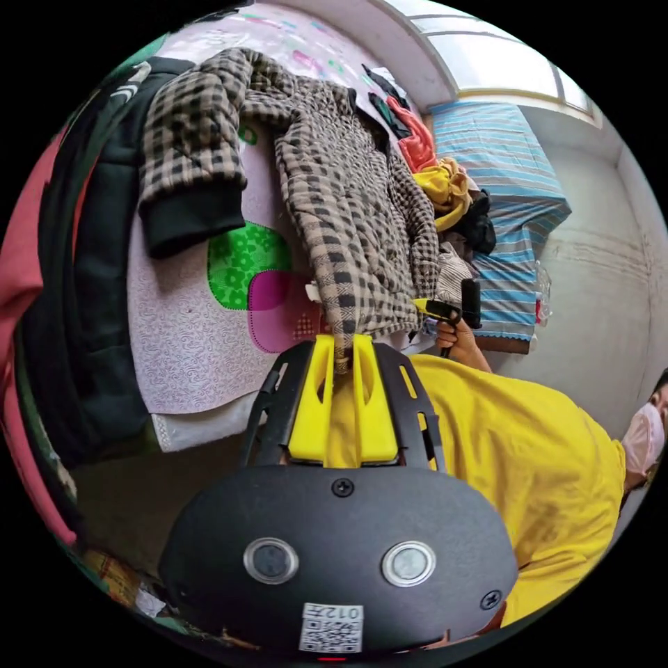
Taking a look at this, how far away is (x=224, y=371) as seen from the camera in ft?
0.741

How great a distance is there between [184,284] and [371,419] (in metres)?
0.232

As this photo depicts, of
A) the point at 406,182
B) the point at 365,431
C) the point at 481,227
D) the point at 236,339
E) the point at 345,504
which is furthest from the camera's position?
the point at 481,227

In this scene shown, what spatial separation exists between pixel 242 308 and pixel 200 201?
0.469 ft

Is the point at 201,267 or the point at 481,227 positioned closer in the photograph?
the point at 201,267

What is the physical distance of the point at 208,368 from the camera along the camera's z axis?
207 millimetres

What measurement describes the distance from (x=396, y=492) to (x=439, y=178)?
3.284 ft

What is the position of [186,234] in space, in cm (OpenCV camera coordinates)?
(-14.3, -10.0, 13.7)

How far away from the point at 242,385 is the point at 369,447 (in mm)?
238

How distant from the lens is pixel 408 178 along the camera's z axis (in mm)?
482

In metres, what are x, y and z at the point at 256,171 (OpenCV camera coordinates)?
(-0.118, -0.249, 0.209)

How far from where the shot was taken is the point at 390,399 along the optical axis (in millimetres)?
81

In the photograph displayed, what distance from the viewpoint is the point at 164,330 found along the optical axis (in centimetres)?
16.5

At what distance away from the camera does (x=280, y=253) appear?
279 mm

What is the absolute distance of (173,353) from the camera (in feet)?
0.573

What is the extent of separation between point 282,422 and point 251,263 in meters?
0.240

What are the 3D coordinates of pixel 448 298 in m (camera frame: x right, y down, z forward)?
(0.474, -0.174, 0.735)

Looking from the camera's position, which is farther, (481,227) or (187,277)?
(481,227)

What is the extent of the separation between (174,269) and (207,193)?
0.089m

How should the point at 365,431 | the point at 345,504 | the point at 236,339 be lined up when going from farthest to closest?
the point at 236,339 → the point at 365,431 → the point at 345,504

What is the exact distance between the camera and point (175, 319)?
172mm

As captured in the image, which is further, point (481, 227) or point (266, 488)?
point (481, 227)

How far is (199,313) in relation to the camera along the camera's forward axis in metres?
0.193
